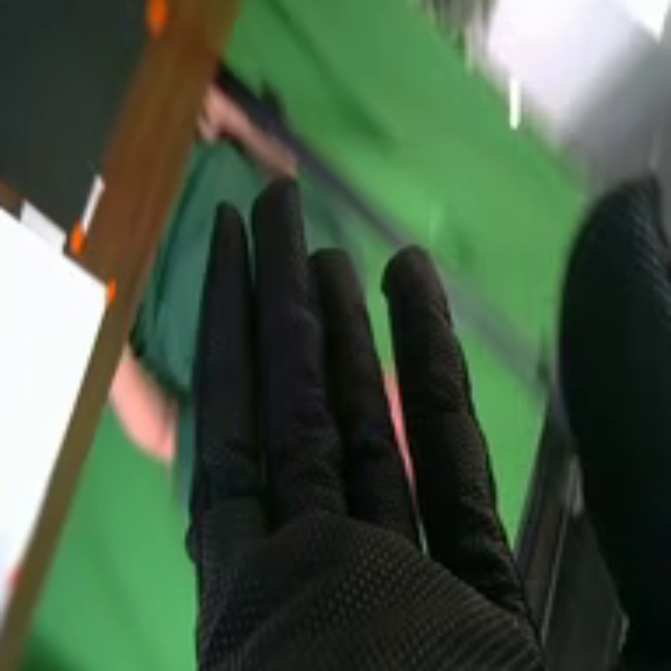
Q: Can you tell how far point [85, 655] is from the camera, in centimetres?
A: About 121.7 centimetres
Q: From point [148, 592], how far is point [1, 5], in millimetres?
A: About 1249 millimetres
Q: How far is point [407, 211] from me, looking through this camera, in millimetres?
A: About 1403 millimetres
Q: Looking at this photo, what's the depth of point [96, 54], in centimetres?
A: About 26.6 centimetres
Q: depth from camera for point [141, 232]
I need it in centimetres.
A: About 39.0 centimetres
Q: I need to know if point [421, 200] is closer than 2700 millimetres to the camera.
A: Yes
